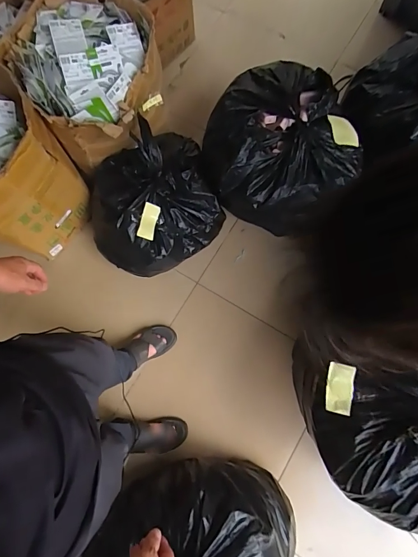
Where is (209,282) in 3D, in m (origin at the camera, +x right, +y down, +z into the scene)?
(0.001, 0.016, 1.368)

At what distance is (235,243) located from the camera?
1396 mm

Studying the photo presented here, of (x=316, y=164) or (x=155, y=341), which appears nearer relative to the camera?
(x=316, y=164)

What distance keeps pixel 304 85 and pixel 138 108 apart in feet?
1.794

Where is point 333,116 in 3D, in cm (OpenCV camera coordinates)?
(42.6, -55.2, 120.3)

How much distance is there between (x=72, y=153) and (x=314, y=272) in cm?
97.7

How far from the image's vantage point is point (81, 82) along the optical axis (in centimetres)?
111.7

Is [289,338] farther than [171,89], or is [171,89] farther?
[171,89]

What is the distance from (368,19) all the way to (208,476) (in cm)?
208.7

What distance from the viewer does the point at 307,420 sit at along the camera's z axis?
0.956m

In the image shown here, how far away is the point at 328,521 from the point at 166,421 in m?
0.620

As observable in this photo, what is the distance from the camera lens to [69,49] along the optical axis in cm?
114.6

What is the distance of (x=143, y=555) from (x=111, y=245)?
35.19 inches

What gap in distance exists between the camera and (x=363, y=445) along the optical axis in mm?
810

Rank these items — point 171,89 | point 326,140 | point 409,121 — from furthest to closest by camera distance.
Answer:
point 171,89
point 409,121
point 326,140

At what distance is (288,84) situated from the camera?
1145 mm

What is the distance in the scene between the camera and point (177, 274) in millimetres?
1373

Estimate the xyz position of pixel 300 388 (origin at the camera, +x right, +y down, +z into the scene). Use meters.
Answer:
(0.268, 0.324, 1.037)

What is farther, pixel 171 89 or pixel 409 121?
pixel 171 89

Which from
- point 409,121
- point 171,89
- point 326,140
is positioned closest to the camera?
point 326,140

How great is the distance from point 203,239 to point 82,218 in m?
0.497

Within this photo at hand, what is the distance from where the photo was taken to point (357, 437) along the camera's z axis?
0.819 metres

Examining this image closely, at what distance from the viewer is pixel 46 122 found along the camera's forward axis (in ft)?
3.680
